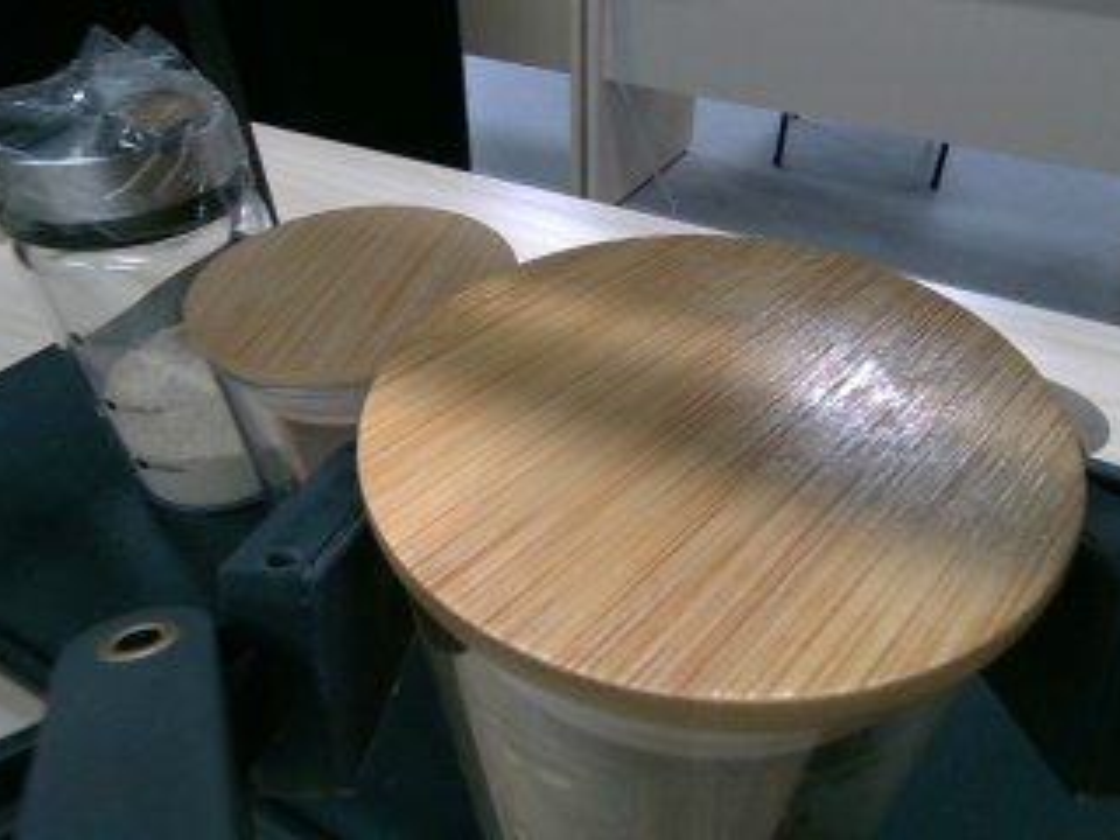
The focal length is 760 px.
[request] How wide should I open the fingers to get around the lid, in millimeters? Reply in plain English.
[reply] I'd say 54 mm.
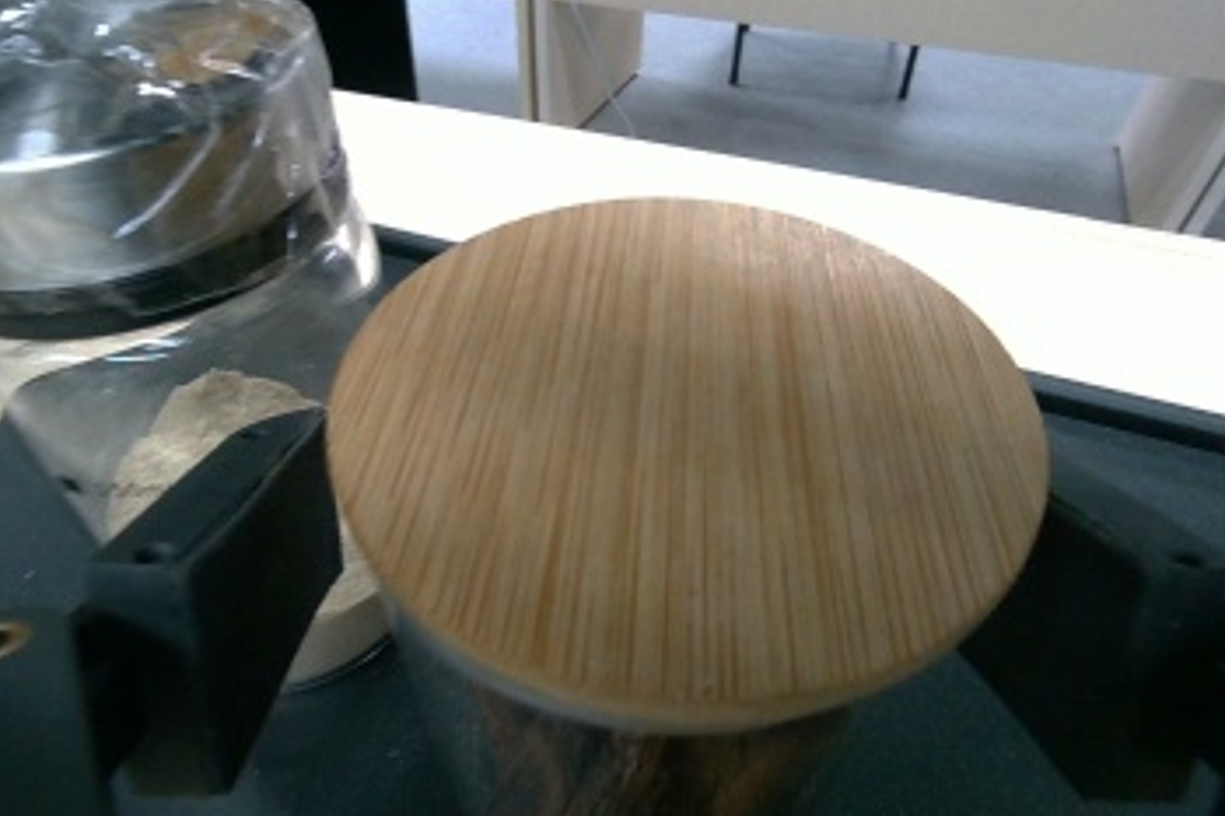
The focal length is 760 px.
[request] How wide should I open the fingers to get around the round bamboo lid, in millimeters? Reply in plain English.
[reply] I'd say 56 mm.
